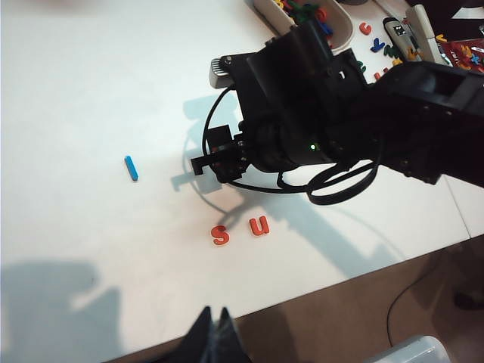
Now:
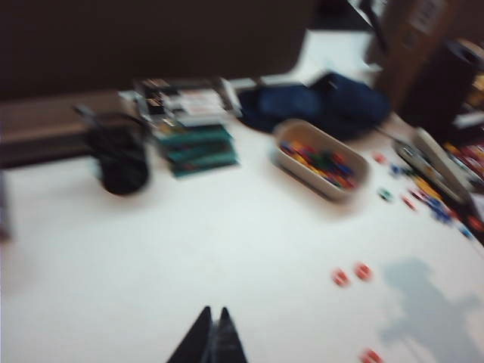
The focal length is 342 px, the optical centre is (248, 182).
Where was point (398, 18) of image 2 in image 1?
out of view
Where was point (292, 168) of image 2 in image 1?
[266, 10]
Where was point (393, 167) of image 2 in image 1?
[375, 40]
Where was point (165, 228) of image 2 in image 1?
[101, 41]
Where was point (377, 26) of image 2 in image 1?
out of view
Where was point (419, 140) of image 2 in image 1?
[413, 15]
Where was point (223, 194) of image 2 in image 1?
[179, 21]
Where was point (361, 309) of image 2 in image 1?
[301, 172]
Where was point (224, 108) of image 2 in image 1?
out of view
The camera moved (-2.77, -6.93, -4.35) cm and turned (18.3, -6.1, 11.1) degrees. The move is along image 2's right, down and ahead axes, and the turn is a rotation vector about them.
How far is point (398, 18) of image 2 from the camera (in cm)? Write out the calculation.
In image 1: out of view, so can't triangulate
Depth by eye ≈ 80.1 cm
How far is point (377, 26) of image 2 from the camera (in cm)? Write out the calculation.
In image 1: out of view, so can't triangulate
Depth by eye ≈ 74.2 cm
